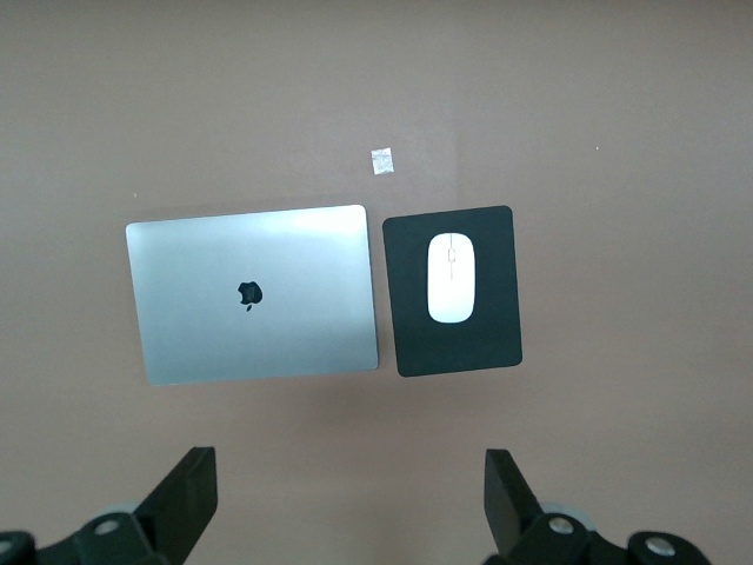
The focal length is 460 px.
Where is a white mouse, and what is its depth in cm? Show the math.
Pixel: (451, 281)
Endpoints: (451, 233), (451, 323)
Apparent size = 323 - 233 = 90 px
Physical size ≈ 11.4 cm
Distance from the camera = focal length × physical size / apparent size = 460 × 11.4 / 90 = 58.3 cm
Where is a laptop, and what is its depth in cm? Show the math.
Pixel: (262, 294)
Endpoints: (135, 306), (371, 286)
Apparent size = √((371 - 135)² + (306 - 286)²) = 237 px
Physical size ≈ 30.5 cm
Distance from the camera = focal length × physical size / apparent size = 460 × 30.5 / 237 = 59.2 cm
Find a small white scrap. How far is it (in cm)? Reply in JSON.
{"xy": [380, 155], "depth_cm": 56.2}
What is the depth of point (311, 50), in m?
0.546
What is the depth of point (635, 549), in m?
0.096
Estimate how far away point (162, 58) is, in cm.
55.0
